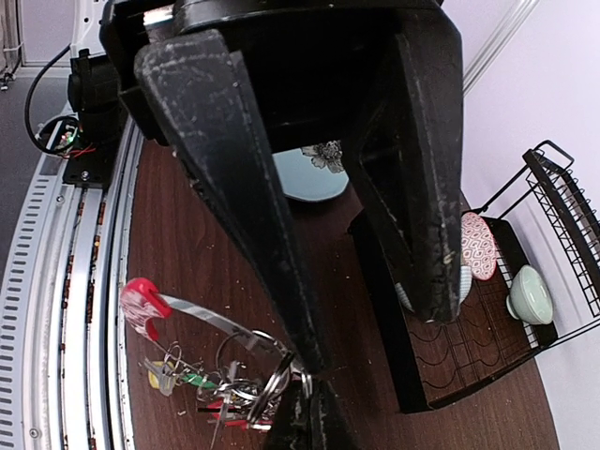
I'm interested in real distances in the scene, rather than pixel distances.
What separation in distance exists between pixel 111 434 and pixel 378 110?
0.338 meters

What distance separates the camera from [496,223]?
0.585 metres

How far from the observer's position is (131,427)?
9.02 inches

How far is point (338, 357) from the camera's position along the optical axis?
1.179ft

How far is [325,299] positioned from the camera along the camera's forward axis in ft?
1.315

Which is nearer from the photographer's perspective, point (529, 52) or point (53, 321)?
point (53, 321)

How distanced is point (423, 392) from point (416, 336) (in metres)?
0.107

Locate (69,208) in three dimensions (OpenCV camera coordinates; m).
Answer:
(-0.291, -0.016, 0.321)

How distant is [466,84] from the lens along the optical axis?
0.696 meters

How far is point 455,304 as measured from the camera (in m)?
0.071

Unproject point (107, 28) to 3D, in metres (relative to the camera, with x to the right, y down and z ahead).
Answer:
(-0.047, -0.046, 0.055)

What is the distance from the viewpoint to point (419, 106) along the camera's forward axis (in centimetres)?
6.5

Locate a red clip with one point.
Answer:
(143, 306)

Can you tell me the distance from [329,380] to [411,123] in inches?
13.40

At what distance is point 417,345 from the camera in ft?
1.272

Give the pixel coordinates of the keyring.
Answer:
(274,378)

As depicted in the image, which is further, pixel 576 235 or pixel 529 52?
pixel 529 52

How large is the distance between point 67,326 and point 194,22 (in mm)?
335

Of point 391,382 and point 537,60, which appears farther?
point 537,60
